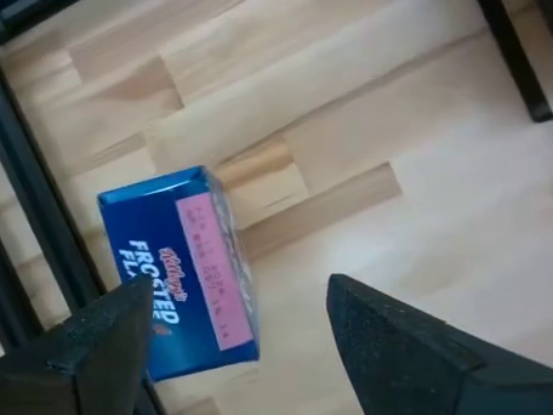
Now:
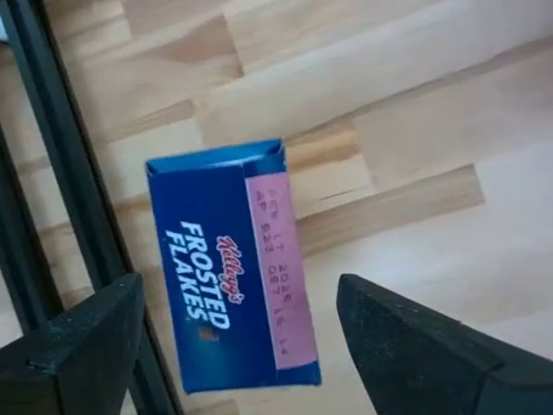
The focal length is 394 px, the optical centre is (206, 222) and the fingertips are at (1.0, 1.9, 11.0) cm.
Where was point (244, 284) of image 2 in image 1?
[186, 284]
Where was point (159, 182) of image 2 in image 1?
[109, 211]
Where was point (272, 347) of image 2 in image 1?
[214, 333]
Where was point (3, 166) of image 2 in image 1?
out of view
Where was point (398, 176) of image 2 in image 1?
[327, 179]
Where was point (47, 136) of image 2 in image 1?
[14, 178]
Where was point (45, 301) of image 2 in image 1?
[27, 330]
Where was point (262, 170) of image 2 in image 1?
[190, 192]
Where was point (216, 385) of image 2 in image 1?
[174, 371]
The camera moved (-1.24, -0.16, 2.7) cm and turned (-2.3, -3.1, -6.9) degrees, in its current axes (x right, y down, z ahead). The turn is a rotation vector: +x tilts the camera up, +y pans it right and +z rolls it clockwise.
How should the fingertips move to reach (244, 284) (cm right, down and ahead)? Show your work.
Match in image 1: (186, 284)
Lens distortion: small
Corrected for the turn = (186, 284) rotated by (2.3, 3.1, 6.9) degrees = (201, 266)
Parallax in x = 201 - 244 = -43 px
Pixels from centre = 201 - 206 = -5 px
Depth = (focal length * move right - pixels from centre * move ahead) / parallax = (394 * (-1.24) - (-5) * 2.7) / (-43) = (-488.56 - (-13.5)) / (-43) = -475.06 / (-43) = 11.0 cm
Right of the camera = (x - centre x) * depth / focal length = (244 - 206) * 11.0 / 394 = 1.1 cm
Down from the camera = (y - centre y) * depth / focal length = (284 - 222) * 11.0 / 394 = 1.7 cm
Offset = (right, down, depth) - fingertips = (1.1, 1.7, 11.0) - (1.0, 1.9, 11.0) = (0.1, -0.2, 0.0) cm
Between the fingers? yes
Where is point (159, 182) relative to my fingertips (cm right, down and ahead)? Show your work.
Match in image 1: (109, 211)
Lens distortion: small
Corrected for the turn = (109, 211) rotated by (2.3, 3.1, 6.9) degrees = (134, 185)
Parallax in x = 134 - 159 = -25 px
Pixels from centre = 134 - 206 = -72 px
Depth = (focal length * move right - pixels from centre * move ahead) / parallax = (394 * (-1.24) - (-72) * 2.7) / (-25) = (-488.56 - (-194.4)) / (-25) = -294.16 / (-25) = 11.8 cm
Right of the camera = (x - centre x) * depth / focal length = (159 - 206) * 11.8 / 394 = -1.4 cm
Down from the camera = (y - centre y) * depth / focal length = (182 - 222) * 11.8 / 394 = -1.2 cm
Offset = (right, down, depth) - fingertips = (-1.4, -1.2, 11.8) - (1.0, 1.9, 11.0) = (-2.4, -3.1, 0.8) cm
Between the fingers? no
